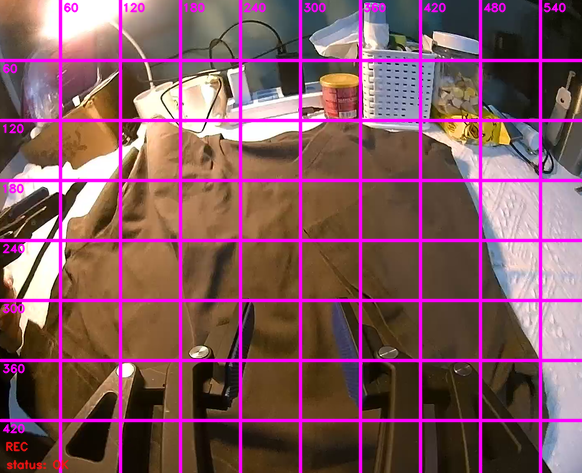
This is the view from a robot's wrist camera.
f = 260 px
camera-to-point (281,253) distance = 207 mm
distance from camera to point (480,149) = 263 mm
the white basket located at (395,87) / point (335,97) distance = 86 mm
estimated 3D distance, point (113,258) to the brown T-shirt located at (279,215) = 191 mm
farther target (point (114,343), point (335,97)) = point (335,97)
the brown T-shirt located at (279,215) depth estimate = 234 mm
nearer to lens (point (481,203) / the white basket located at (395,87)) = point (481,203)
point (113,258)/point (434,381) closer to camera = point (434,381)
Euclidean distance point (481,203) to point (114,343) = 379 mm
